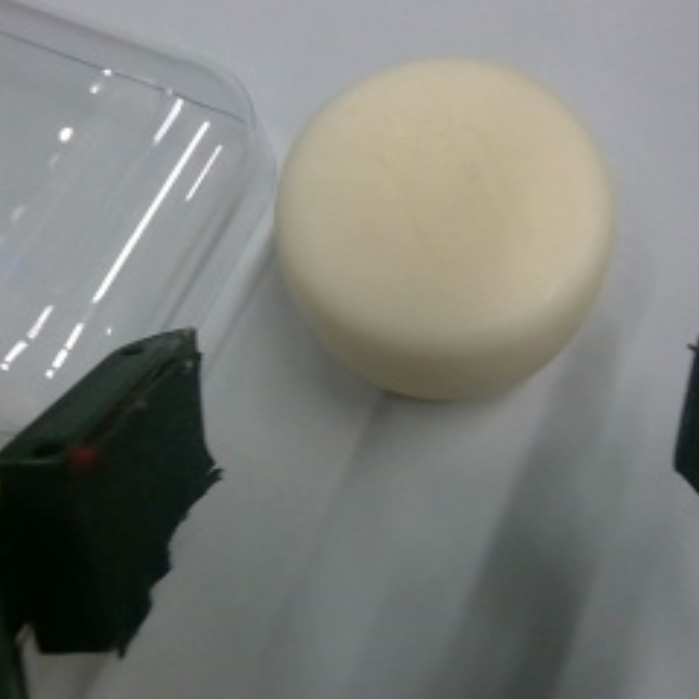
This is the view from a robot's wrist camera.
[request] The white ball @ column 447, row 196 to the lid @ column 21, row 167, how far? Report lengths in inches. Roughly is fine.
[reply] 5
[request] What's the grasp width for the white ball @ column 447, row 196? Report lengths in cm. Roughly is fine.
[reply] 6
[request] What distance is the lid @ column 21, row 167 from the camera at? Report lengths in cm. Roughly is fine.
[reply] 17
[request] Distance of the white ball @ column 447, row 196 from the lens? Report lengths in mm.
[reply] 112
